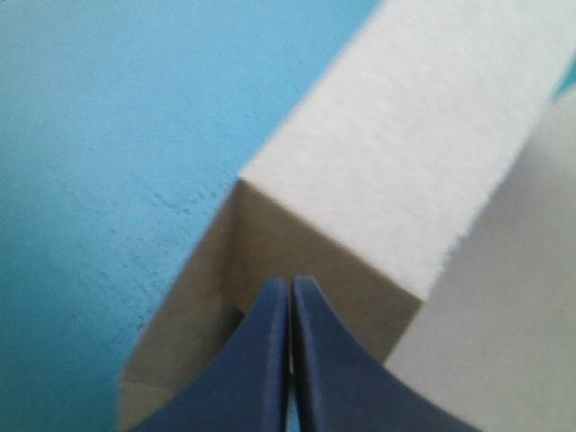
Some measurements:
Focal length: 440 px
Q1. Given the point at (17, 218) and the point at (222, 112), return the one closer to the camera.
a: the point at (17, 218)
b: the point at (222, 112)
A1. a

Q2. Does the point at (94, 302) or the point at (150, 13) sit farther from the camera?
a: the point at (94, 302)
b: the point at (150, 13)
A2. b

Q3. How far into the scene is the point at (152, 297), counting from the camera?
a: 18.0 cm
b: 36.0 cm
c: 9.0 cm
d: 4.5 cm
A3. b

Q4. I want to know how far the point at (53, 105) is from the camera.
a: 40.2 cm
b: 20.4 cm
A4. a

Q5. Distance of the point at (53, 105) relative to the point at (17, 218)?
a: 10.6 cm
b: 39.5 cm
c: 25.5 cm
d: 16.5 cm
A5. a

